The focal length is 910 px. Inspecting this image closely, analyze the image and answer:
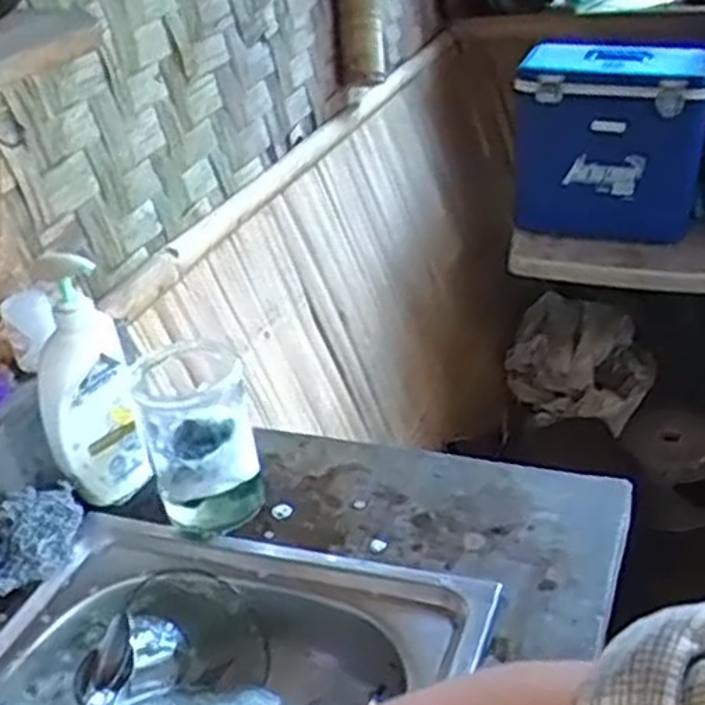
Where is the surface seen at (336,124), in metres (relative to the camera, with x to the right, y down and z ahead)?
(-0.028, -0.398, 1.605)

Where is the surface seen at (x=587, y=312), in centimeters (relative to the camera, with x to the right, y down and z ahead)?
(53.3, -9.0, 205.4)

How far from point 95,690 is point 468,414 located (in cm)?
135.2

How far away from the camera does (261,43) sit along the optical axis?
4.589 feet

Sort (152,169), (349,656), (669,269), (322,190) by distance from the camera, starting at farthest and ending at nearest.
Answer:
1. (669,269)
2. (322,190)
3. (152,169)
4. (349,656)

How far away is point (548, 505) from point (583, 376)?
4.182 ft

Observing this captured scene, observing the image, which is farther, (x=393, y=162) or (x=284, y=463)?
(x=393, y=162)

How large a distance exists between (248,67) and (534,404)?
107.1 cm

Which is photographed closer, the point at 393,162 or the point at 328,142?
the point at 328,142

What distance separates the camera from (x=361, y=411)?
1.524 metres

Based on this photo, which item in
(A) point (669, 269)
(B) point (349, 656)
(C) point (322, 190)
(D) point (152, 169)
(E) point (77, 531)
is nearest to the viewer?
(B) point (349, 656)

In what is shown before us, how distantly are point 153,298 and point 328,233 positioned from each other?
522 mm

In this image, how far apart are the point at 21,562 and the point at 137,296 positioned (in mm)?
381

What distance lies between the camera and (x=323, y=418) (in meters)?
1.410

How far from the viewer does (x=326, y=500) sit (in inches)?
33.67

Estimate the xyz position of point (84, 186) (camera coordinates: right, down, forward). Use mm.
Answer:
(-304, -189, 1048)

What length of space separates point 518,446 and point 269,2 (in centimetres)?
103.3

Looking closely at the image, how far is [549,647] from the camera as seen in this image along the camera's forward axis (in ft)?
2.244

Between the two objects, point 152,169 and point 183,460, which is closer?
point 183,460

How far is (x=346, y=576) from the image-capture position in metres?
0.757

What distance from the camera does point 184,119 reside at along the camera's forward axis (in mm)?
1252

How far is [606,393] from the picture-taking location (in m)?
2.035

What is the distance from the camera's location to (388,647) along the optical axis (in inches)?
28.43
